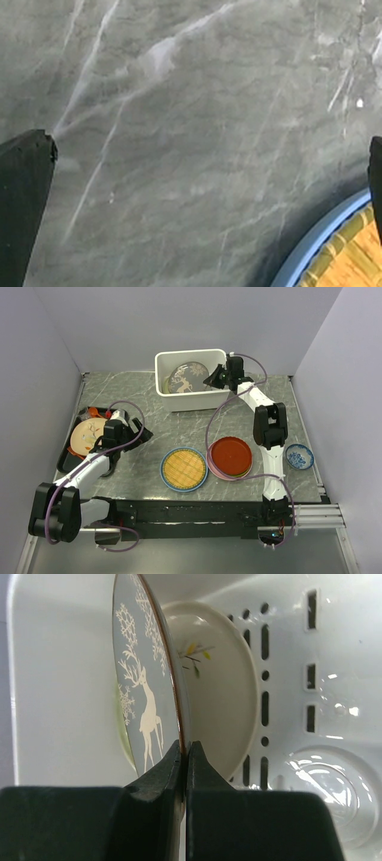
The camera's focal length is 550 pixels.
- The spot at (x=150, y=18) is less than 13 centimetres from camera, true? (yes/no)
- no
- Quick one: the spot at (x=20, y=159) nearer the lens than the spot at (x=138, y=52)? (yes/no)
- yes
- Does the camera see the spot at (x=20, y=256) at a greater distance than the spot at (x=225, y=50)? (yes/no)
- no
